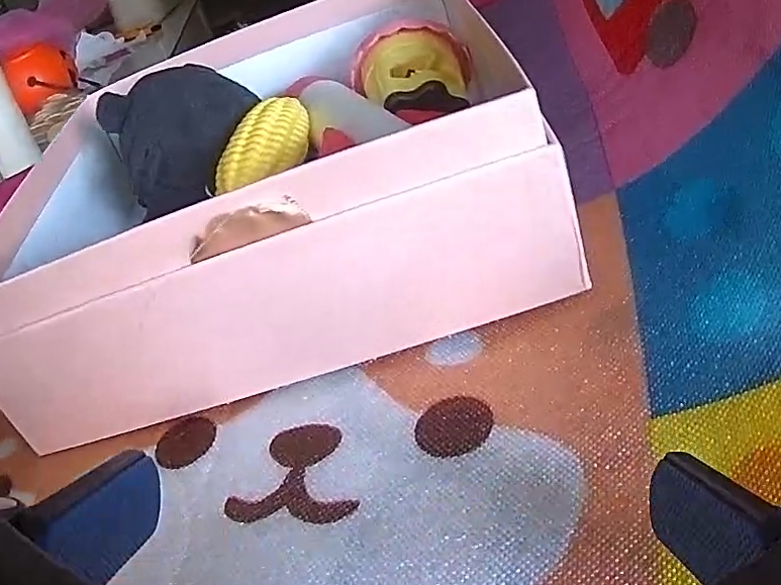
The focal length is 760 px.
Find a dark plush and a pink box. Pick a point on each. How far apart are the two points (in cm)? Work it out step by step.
Dark plush: at (175, 123), depth ~ 30.4 cm
Pink box: at (79, 310), depth ~ 21.3 cm
Difference across the image ~ 7.5 cm
Depth difference = 30.4 - 21.3 = 9.1 cm
Total distance = sqrt(difference across the image**2 + depth difference**2) = sqrt(7.5**2 + 9.1**2) = 11.8 cm
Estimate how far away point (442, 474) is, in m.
0.193
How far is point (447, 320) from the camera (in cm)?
22.9
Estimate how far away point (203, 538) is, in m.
0.196
